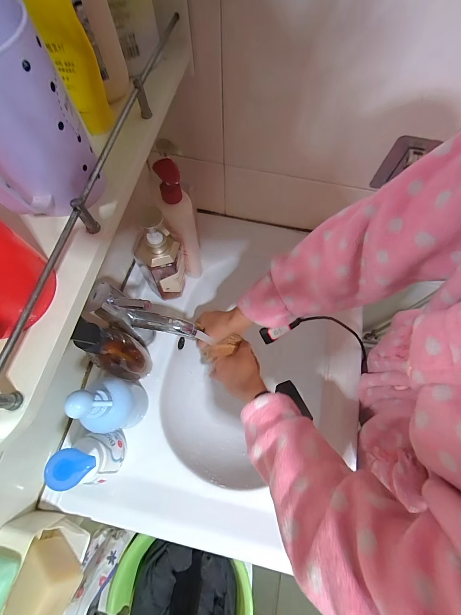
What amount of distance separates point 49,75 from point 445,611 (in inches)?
15.83

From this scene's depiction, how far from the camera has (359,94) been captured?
35.3 cm

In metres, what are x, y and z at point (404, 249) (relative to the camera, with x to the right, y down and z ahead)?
(0.181, -0.060, 0.283)

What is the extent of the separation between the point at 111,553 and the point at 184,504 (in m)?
0.207

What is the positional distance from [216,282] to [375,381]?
381mm

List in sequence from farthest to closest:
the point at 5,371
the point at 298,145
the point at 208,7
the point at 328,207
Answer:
the point at 328,207, the point at 298,145, the point at 208,7, the point at 5,371

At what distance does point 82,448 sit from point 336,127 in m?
0.604

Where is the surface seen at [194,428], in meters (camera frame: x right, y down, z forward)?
(-0.074, 0.246, 0.549)

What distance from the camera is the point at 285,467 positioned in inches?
11.41

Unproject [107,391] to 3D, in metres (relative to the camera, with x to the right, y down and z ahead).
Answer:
(-0.173, 0.117, 0.380)

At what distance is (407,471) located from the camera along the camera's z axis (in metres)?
0.335

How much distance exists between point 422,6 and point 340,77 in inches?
3.54

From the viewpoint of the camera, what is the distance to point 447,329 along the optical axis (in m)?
0.210

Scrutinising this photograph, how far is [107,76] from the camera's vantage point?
0.888 feet

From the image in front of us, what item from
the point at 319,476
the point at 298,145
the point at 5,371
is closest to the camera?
the point at 5,371

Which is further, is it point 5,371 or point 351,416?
point 351,416

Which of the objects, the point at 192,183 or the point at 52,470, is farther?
the point at 192,183

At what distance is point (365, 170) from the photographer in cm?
46.4

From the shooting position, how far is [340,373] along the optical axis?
20.14 inches

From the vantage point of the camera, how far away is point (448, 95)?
1.117ft

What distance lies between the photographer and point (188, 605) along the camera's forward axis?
645 millimetres

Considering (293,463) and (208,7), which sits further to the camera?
(208,7)

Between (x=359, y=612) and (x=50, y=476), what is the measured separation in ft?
1.081
